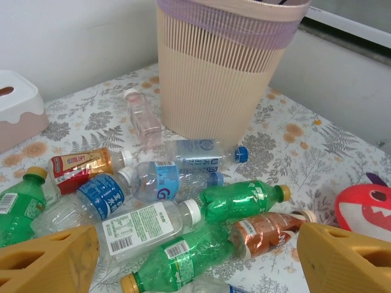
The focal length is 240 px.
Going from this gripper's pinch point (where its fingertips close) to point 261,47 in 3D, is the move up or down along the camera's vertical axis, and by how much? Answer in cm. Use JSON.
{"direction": "up", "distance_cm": 17.4}

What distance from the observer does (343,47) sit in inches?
26.53

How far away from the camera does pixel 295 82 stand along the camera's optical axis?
0.823 metres

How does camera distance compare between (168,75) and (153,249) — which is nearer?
(153,249)

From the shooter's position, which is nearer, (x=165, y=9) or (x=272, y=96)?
(x=165, y=9)

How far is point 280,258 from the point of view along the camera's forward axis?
38.7 centimetres

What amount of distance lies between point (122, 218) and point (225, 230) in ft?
0.507

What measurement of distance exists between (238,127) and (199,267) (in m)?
0.260

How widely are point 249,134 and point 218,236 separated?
302mm

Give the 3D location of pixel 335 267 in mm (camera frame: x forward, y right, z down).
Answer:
(70, 42, 35)

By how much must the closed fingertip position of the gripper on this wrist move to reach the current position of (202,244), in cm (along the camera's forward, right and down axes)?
(23.6, 1.1, 10.0)

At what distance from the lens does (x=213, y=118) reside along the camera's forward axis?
46.5cm

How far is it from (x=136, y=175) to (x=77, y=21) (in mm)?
424

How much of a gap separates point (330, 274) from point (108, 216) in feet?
1.204

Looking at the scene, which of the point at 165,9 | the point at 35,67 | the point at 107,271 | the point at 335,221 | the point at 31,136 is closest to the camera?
the point at 107,271

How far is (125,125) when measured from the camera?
550mm

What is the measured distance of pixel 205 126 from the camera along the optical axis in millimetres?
490

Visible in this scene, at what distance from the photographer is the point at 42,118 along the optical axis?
1.579 ft

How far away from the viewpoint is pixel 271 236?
352 millimetres

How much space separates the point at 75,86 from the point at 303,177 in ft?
2.026

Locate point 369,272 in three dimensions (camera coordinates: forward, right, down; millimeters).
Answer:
(57, 43, 30)

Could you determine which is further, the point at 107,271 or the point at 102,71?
the point at 102,71

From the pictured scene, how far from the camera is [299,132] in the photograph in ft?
2.008

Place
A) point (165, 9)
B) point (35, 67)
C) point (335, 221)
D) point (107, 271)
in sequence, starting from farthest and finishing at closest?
point (35, 67) > point (335, 221) > point (165, 9) > point (107, 271)

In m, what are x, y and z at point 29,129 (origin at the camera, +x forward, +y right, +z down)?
(0.469, -0.322, -0.034)

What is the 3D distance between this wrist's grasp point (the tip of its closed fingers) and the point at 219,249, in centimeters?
26.6

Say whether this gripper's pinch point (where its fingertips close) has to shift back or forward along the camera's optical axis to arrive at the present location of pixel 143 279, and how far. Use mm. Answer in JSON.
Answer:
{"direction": "forward", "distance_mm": 209}
